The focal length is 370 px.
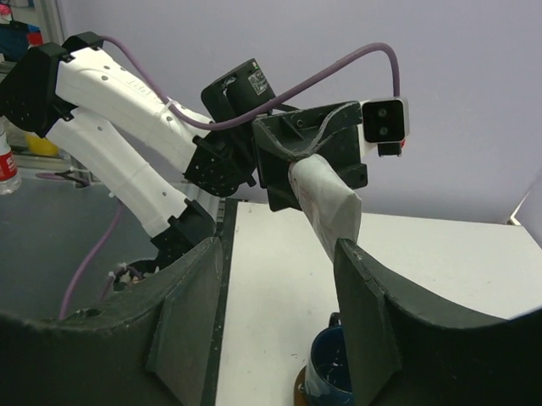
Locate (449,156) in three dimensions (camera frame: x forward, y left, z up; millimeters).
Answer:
(819, -406, 105)

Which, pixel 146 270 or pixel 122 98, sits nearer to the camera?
pixel 122 98

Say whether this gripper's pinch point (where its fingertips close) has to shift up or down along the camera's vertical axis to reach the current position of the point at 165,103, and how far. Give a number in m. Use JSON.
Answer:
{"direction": "up", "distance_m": 0.138}

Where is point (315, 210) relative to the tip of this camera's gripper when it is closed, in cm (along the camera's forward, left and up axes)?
(4.5, -2.1, 1.4)

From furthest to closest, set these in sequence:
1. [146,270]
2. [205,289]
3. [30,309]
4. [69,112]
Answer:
[146,270]
[30,309]
[69,112]
[205,289]

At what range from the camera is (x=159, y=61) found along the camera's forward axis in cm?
69.6

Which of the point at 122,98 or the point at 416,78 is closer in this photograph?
the point at 122,98

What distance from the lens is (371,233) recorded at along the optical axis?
793 mm

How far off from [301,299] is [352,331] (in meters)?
0.538

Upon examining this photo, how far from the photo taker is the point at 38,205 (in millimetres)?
743

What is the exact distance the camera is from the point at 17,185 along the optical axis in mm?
767

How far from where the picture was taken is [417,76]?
712 mm

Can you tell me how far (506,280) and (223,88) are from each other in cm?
68.8

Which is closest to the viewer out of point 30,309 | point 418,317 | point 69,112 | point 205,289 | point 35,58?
point 418,317

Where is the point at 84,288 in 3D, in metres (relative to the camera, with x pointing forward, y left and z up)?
(0.599, 0.300, -0.137)

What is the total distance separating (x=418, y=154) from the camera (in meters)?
0.817

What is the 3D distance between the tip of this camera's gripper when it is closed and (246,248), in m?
0.577

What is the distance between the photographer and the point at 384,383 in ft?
0.255

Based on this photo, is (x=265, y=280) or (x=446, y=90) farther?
(x=446, y=90)

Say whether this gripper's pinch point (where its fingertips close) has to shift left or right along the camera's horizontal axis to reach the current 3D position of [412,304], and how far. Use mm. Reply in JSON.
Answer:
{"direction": "right", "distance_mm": 28}

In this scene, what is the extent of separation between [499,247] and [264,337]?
58.7cm

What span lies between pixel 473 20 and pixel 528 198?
476 mm

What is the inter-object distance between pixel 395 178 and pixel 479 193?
223 millimetres

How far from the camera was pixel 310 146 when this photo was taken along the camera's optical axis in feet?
0.863

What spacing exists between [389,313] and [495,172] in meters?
0.925

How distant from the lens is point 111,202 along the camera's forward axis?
0.775 metres

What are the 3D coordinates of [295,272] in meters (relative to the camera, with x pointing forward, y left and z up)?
(0.681, -0.047, -0.129)
